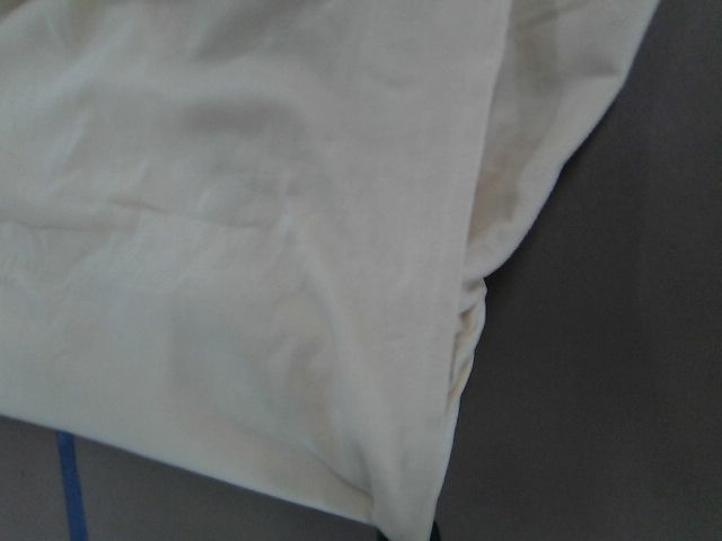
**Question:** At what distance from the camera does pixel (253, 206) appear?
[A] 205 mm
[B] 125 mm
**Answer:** [A]

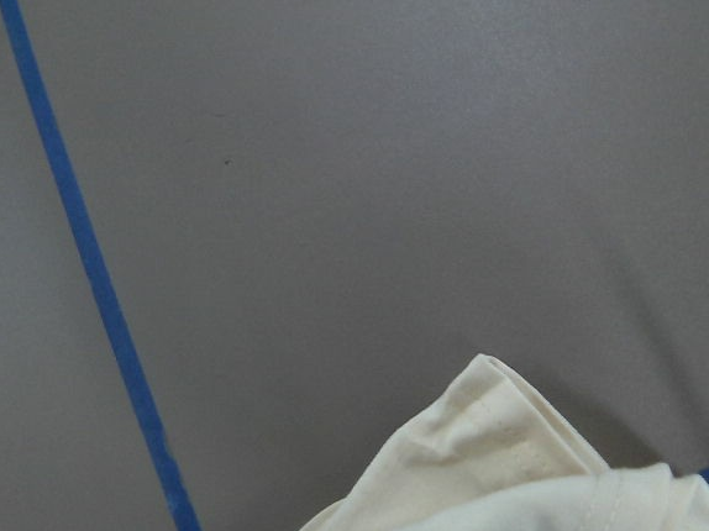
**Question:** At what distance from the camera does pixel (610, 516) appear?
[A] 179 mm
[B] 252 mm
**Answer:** [A]

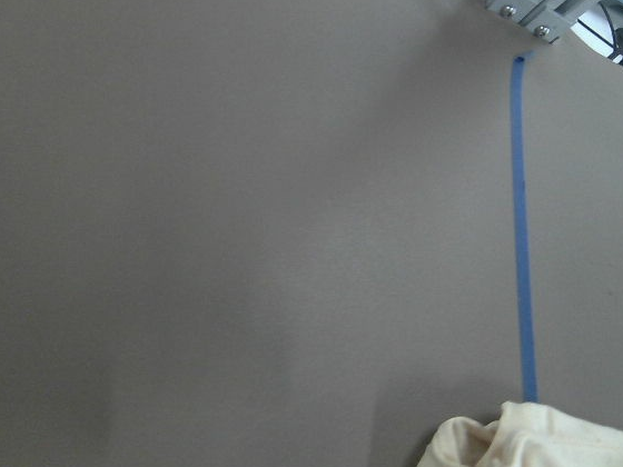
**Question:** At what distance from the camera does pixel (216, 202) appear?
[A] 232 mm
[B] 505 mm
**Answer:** [A]

